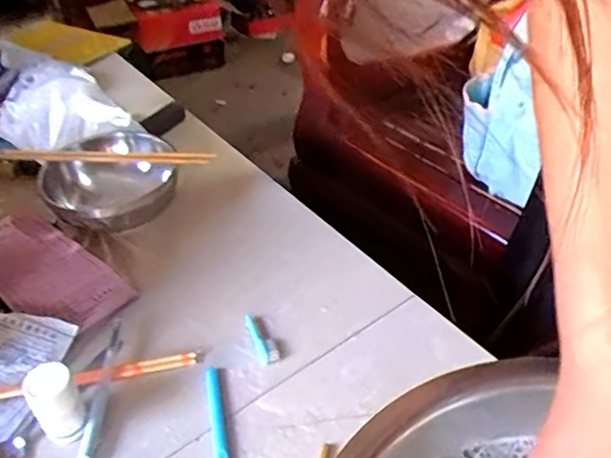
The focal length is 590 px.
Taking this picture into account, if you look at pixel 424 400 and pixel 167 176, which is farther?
pixel 167 176

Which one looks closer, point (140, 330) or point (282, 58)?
point (140, 330)

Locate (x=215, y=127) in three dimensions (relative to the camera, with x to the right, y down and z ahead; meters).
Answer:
(-0.260, -0.293, 1.713)

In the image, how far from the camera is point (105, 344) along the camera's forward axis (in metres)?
0.536

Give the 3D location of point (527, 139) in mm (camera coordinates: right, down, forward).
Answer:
(296, -119, 790)

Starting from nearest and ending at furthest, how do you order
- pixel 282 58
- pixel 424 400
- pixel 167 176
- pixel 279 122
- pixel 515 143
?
pixel 424 400 < pixel 167 176 < pixel 515 143 < pixel 279 122 < pixel 282 58

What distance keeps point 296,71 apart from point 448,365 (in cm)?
149.5

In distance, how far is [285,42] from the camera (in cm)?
201.5

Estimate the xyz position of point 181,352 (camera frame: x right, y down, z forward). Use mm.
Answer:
(-111, 111, 531)

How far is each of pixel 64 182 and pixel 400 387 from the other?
0.436 m

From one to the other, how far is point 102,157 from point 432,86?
0.707m

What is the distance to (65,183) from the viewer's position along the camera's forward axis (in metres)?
0.674

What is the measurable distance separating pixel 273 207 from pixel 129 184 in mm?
172

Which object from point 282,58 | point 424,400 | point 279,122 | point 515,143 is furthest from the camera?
point 282,58

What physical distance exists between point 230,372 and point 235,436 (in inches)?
2.46

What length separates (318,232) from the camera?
2.148 ft

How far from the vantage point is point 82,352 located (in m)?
0.529

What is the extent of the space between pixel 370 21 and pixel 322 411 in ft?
2.495

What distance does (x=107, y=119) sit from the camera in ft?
2.144

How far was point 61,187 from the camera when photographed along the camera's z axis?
67.2 centimetres

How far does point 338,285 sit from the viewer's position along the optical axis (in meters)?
0.594

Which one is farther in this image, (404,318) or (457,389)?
(404,318)

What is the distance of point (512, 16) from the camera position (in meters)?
0.889
